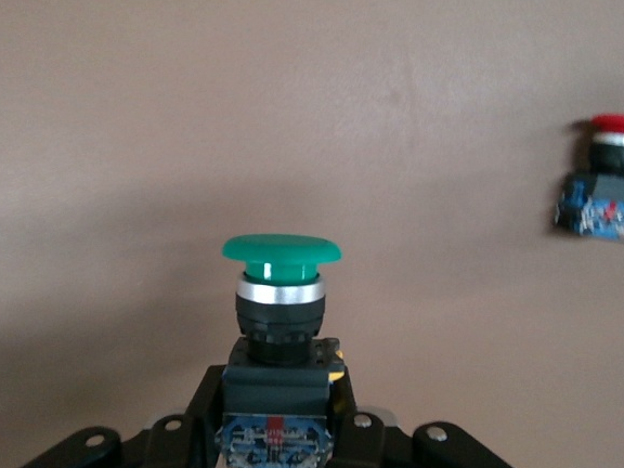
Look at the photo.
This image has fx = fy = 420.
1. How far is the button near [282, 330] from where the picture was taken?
Its depth is about 12.5 centimetres.
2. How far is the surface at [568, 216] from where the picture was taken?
Its depth is about 28.1 centimetres.
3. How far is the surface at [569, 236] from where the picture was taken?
Its depth is about 29.7 centimetres.
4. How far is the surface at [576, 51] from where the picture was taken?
Its depth is about 27.4 centimetres.
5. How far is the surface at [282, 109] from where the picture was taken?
Its depth is about 27.0 centimetres.
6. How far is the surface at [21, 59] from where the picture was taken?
Its depth is about 25.4 centimetres.
